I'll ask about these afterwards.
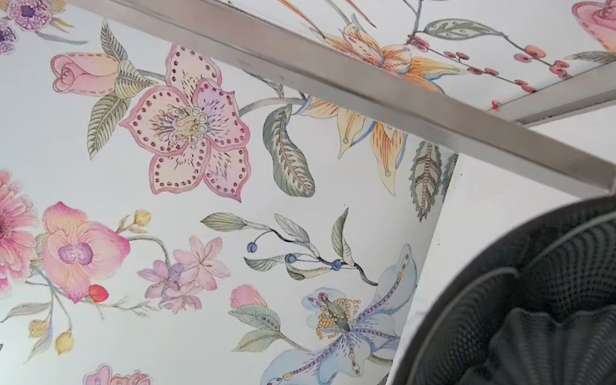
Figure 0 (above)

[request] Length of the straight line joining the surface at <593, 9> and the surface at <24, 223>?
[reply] About 58.5 centimeters, straight-line.
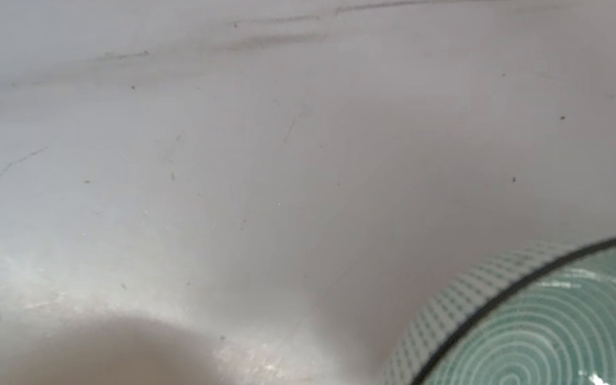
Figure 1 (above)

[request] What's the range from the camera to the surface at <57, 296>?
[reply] It's about 12.7 centimeters away.
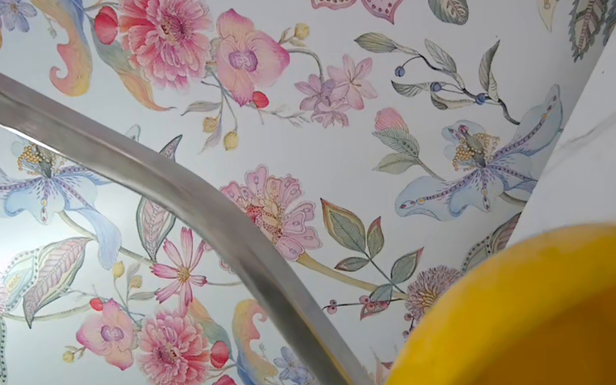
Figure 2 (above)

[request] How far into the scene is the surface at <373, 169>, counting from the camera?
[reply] Depth: 58.6 centimeters.
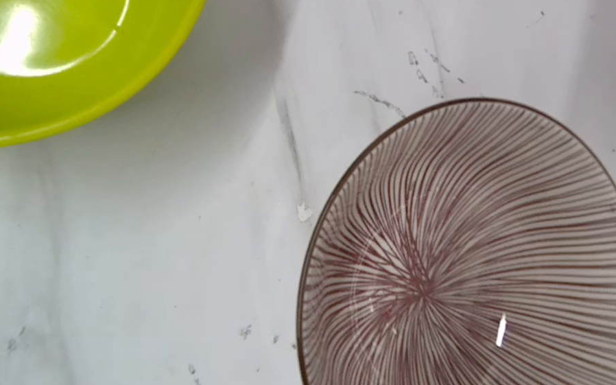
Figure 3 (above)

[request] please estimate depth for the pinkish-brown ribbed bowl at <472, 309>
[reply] Roughly 17.1 centimeters from the viewpoint.
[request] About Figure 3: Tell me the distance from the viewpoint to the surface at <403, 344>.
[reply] Close to 16.6 centimeters.
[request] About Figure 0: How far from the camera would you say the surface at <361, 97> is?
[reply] Looks like 14.0 centimeters.
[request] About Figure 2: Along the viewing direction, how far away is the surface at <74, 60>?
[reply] Roughly 61.9 centimeters.
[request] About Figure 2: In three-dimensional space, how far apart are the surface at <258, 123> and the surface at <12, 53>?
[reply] It's about 31.7 centimeters.
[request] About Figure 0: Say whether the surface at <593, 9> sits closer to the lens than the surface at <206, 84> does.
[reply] yes
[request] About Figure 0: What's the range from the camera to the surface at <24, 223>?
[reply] The depth is 55.6 centimeters.
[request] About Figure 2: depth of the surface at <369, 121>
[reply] Roughly 57.6 centimeters from the viewpoint.
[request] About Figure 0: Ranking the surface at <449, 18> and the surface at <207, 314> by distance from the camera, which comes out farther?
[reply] The surface at <207, 314> is deeper.
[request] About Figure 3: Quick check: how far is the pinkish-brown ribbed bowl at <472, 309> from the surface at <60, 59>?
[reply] Around 16.4 centimeters.
